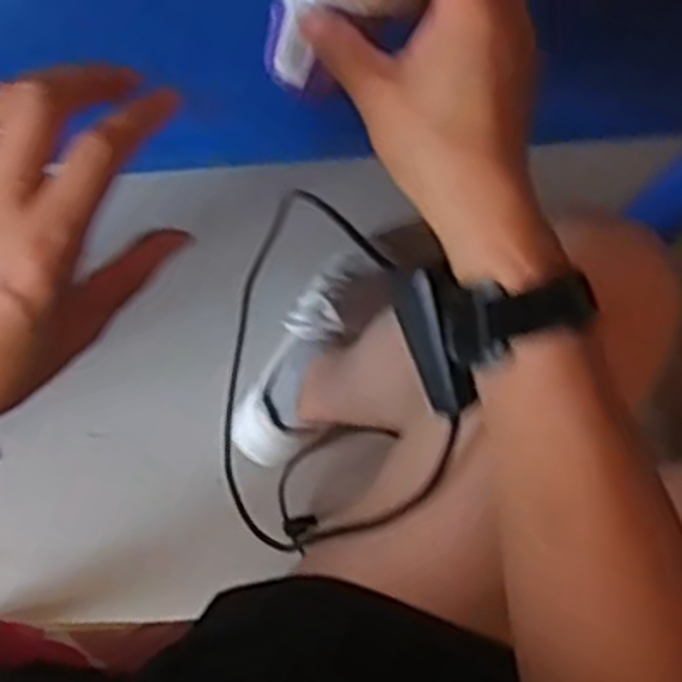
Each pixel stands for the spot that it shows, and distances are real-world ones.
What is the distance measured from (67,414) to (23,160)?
647 millimetres

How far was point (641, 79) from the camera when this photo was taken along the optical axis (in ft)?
2.235

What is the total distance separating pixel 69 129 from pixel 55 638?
1.226 ft

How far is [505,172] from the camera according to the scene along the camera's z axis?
0.405 metres

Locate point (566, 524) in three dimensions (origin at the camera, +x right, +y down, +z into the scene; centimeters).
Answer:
(8.4, 7.1, 39.4)

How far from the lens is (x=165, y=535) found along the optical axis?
93.7 centimetres

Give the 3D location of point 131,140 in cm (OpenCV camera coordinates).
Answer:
(-7.7, -7.3, 34.8)

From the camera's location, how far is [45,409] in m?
0.941

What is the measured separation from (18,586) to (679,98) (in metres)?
0.701

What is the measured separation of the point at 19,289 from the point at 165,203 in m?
0.608

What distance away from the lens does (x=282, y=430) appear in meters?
0.874

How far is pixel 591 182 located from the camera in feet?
3.331

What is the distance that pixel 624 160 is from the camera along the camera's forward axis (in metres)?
1.000

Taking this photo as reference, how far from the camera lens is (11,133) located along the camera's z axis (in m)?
0.333

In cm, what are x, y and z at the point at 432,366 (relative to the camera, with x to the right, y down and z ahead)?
(3.9, 1.2, 45.4)

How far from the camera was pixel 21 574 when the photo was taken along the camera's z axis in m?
0.913

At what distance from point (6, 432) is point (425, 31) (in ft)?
2.198
